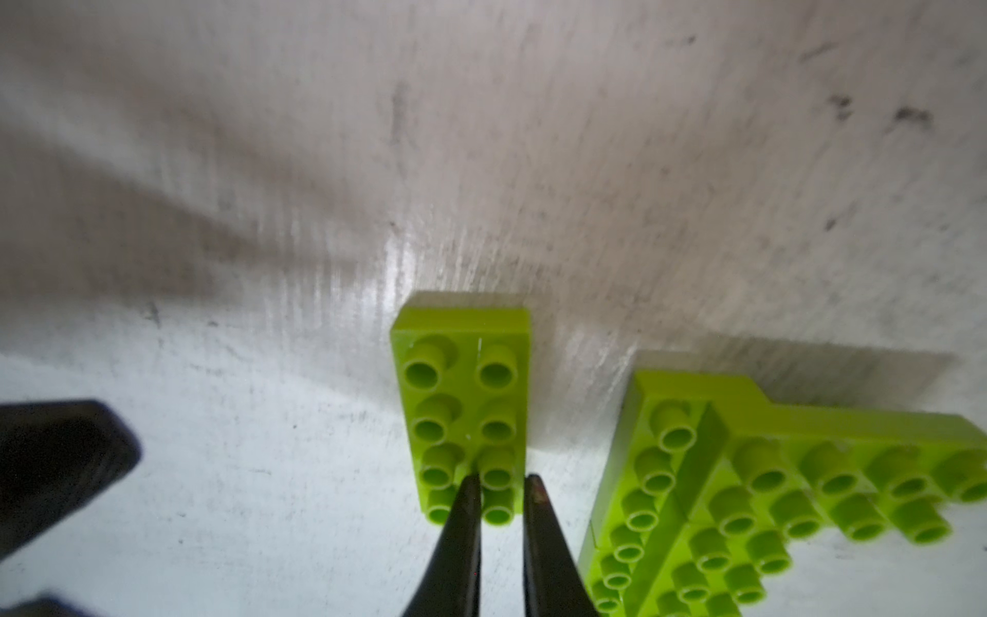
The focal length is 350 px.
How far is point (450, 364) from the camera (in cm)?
8.1
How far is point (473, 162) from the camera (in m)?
0.071
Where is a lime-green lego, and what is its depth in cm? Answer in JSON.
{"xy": [460, 350], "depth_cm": 7.9}
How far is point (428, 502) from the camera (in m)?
0.099
